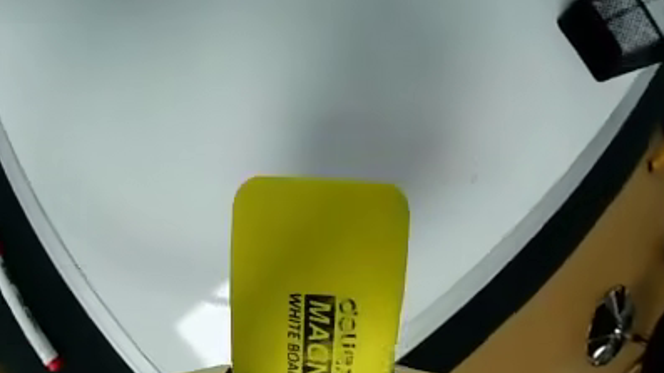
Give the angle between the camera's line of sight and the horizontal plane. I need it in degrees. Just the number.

83

